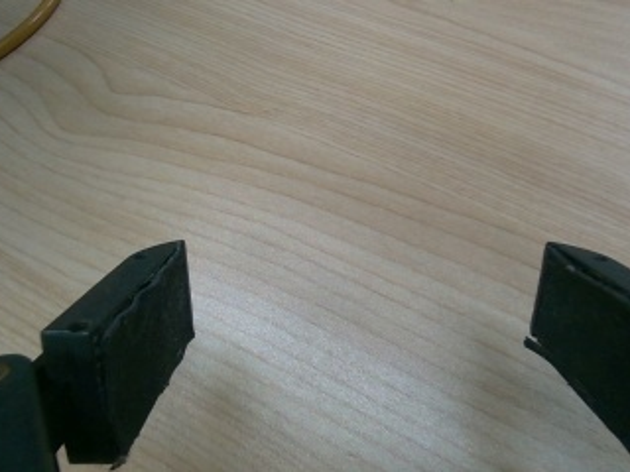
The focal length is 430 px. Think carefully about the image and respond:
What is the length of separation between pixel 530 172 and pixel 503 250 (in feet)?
0.112

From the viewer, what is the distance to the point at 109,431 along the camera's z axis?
0.065m

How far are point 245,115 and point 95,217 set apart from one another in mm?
65

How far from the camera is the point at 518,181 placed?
0.144m

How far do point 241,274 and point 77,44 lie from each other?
0.139 metres

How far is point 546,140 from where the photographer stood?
0.498ft

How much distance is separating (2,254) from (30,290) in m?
0.018

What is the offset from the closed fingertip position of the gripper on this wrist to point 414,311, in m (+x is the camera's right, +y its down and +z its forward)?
(0.018, 0.016, 0.012)

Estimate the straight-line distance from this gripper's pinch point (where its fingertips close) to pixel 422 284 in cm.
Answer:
2.7

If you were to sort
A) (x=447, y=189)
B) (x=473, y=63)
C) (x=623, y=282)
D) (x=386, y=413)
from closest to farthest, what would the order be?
(x=623, y=282), (x=386, y=413), (x=447, y=189), (x=473, y=63)

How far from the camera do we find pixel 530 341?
4.59 inches

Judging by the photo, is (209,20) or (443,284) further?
(209,20)

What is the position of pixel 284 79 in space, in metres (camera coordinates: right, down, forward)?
(-0.012, -0.064, 0.174)

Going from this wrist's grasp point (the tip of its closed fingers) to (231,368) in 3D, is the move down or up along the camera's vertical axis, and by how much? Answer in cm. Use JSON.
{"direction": "down", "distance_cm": 3.0}

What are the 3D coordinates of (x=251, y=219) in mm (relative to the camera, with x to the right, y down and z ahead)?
(-21, -6, 142)

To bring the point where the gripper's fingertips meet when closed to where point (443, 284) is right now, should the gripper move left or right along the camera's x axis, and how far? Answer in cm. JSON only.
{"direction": "right", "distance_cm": 2.7}

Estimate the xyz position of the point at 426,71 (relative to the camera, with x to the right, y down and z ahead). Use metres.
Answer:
(0.045, -0.067, 0.172)

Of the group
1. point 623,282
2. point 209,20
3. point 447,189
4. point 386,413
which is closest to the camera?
point 623,282

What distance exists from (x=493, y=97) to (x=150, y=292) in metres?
0.146

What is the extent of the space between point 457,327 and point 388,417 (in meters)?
0.032

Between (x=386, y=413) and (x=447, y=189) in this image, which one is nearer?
(x=386, y=413)

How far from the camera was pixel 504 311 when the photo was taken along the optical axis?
0.122 m

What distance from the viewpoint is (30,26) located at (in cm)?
19.4

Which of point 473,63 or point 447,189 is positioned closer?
point 447,189

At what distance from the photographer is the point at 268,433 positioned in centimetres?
11.0

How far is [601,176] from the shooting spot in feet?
0.470

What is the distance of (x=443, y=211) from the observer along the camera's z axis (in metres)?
0.140
